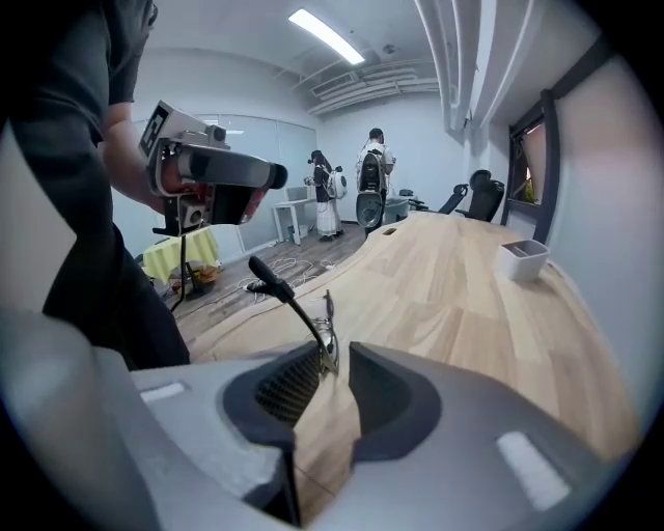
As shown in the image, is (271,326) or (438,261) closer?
(271,326)

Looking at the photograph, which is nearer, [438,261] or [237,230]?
[438,261]

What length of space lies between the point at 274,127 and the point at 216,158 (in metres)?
3.464

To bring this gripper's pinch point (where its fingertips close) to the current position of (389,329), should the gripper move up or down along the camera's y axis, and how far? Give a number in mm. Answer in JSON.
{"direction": "down", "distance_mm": 40}

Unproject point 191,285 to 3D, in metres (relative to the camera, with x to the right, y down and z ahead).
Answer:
(-1.964, 0.290, 1.704)

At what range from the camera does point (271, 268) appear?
207.4 cm

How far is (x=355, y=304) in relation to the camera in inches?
10.35

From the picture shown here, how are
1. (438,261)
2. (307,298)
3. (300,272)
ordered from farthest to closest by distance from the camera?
(300,272) → (438,261) → (307,298)

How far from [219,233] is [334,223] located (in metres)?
1.965

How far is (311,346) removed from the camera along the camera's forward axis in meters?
0.098

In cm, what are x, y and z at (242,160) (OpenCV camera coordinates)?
(-7.6, -8.7, 10.5)

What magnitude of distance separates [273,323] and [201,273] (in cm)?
218.9

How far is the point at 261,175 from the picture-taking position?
0.116m

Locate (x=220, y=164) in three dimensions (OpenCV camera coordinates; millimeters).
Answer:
(-97, -86, 102)

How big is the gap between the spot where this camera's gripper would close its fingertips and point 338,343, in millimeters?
105

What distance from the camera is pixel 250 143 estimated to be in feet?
6.793

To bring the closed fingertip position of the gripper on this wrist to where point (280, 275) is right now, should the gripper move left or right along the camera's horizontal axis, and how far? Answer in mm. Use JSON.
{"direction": "left", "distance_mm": 657}

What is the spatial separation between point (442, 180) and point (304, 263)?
9.373ft

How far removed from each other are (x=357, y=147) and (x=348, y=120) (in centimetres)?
68.5

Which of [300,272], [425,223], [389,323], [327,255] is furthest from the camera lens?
[327,255]

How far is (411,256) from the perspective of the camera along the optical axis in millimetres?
407

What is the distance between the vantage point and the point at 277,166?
0.429 ft

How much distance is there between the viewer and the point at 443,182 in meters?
2.328

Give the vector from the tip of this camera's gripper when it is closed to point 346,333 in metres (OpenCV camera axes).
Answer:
(0.024, 0.045, 0.105)

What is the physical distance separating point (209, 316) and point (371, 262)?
1.619 m

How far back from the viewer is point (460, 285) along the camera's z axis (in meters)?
0.275
